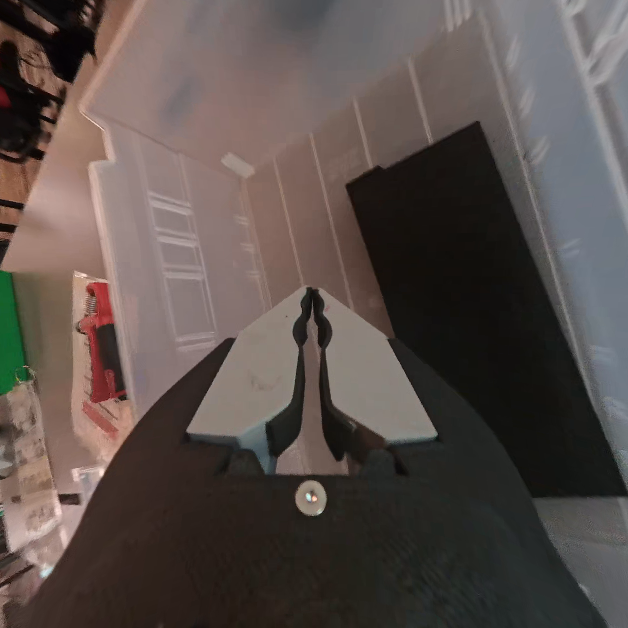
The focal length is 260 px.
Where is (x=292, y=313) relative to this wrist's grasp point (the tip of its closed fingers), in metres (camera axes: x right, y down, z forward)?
(-0.009, 0.014, -0.042)

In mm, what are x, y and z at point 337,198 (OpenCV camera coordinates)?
(16, -78, 179)

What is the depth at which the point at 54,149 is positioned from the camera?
44.2 centimetres

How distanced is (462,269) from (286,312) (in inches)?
3.90

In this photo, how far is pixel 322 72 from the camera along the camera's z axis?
179 mm

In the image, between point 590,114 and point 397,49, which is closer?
point 590,114

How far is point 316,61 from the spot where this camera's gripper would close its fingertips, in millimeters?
162

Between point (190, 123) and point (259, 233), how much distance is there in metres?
0.082

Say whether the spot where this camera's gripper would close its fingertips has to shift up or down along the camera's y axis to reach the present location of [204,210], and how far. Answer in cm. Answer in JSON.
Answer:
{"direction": "up", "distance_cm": 6.1}

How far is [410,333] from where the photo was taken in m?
0.098

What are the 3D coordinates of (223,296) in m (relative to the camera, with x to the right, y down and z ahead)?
(-0.065, -0.013, 0.190)

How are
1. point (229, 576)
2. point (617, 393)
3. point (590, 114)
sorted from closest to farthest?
1. point (229, 576)
2. point (590, 114)
3. point (617, 393)

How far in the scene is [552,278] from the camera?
125 mm

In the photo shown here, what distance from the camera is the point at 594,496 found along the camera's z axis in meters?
0.120

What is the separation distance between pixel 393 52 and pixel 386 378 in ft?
0.624

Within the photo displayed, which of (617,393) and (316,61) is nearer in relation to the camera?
(617,393)

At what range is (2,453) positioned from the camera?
0.779 meters

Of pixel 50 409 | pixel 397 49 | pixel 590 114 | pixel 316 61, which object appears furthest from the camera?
pixel 50 409

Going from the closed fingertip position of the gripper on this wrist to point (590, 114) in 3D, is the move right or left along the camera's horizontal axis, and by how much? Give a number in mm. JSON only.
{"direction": "right", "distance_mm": 87}

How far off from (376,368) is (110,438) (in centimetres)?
7.3

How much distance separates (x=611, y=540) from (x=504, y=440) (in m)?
0.126

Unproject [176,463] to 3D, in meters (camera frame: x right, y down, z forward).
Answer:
(-0.031, 0.034, 0.059)

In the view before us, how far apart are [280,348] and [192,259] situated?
120 mm

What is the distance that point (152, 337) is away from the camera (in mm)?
149

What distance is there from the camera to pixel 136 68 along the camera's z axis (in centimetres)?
13.5

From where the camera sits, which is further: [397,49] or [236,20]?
[397,49]

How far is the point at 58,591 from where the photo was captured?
4.2cm
